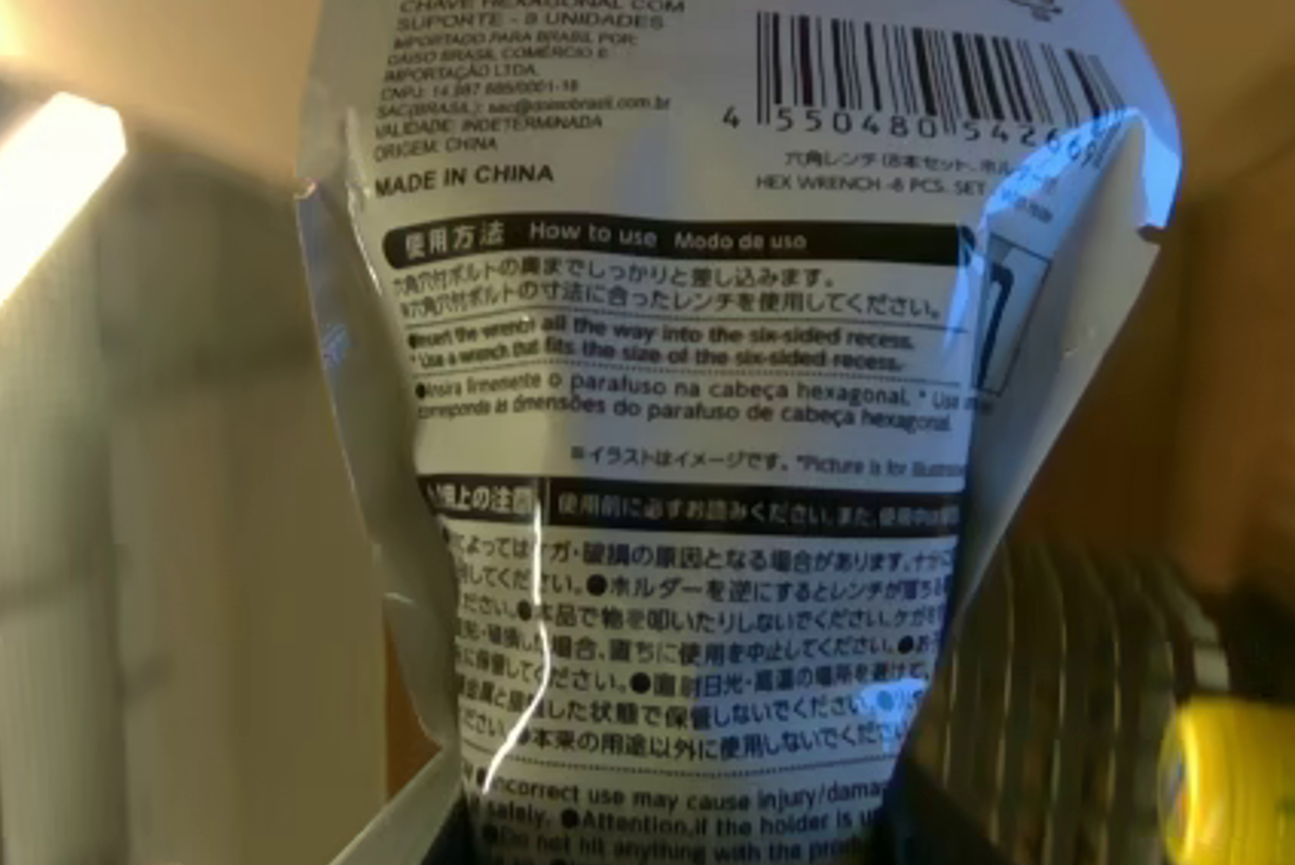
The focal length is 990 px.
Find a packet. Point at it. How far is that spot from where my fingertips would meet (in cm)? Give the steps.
Where the fingertips would meet: at (675, 771), depth ≈ 9.5 cm
Packet: at (731, 252), depth ≈ 7.5 cm
Forward = object depth - fingertip depth = 7.5 - 9.5 = -2.0 cm
Right of the fingertips ≈ 0.4 cm
Down from the fingertips ≈ -4.7 cm
Straight-line distance = sqrt(forward^2 + right^2 + down^2) = sqrt((-2.0)^2 + 0.4^2 + (-4.7)^2) = 5.1 cm
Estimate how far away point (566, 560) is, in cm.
7.4
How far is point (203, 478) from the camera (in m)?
2.391
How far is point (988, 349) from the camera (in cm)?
7.9
